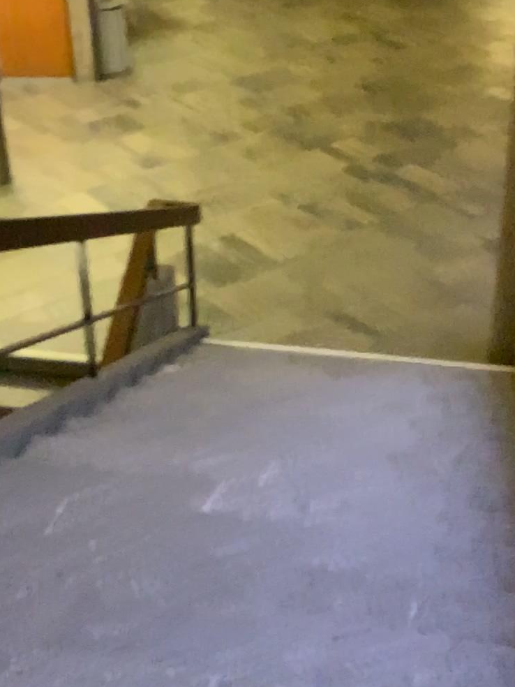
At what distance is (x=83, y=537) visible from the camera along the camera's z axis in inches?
128

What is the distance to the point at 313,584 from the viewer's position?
299 cm

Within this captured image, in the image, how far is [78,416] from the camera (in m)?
4.61

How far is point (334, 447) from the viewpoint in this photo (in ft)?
14.4

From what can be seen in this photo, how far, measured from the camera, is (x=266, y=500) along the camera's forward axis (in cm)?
369

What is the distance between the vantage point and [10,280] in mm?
4135

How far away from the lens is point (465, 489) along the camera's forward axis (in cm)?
391

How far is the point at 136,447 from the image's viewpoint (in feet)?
13.9
